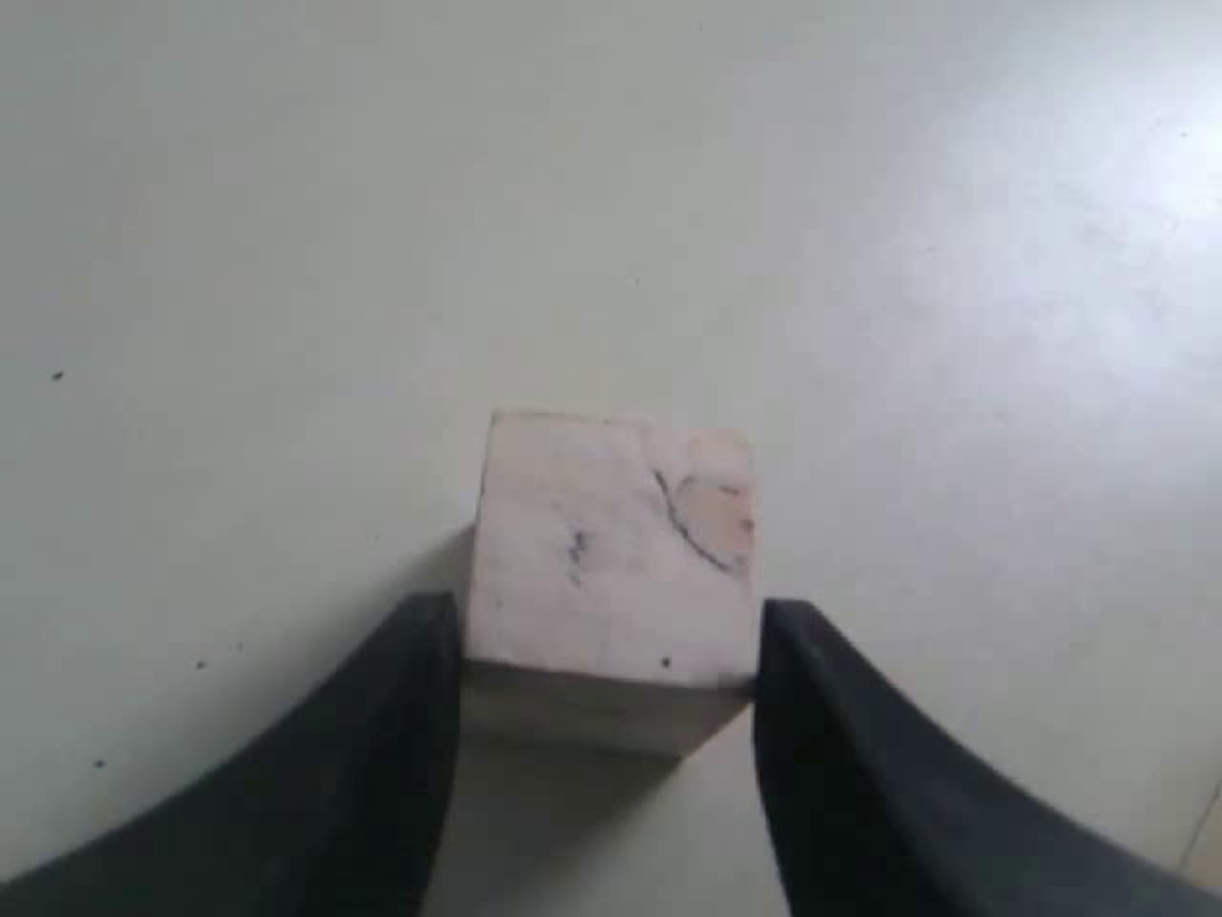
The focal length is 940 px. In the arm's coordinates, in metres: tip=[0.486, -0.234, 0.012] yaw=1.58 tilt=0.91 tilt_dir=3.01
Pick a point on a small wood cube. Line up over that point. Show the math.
Small wood cube: at (613, 612)
Spot straight below the gripper: (620, 667)
Error right in the picture ~ -0.003 m
Error up in the picture ~ 0.003 m
Picture right, in the arm's axes = (cos(yaw), sin(yaw)) = (cos(1.58), sin(1.58)) = (-0.009, 1.000)
Picture up, in the arm's axes = (-sin(yaw), cos(yaw)) = (-1.000, -0.009)
Move = error right * picture right + error up * picture up = -0.003 * (-0.009, 1.000) + 0.003 * (-1.000, -0.009) = (-0.003, -0.003) m
Goal = tip + move = (0.486, -0.234) + (-0.003, -0.003) = (0.483, -0.237) m
Distance to move = sqrt((-0.003)**2 + (-0.003)**2) = 0.004 m
Lined up already (within 0.02 m)? 0.004 < 0.02, so yes
